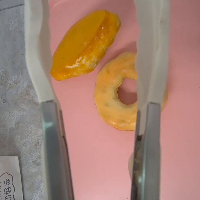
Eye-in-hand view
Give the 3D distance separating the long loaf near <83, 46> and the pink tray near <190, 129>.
17.7 cm.
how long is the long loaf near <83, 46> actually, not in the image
12.2 cm.
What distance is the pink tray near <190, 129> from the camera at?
20.8 cm.
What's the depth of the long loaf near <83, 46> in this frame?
20.1 cm.
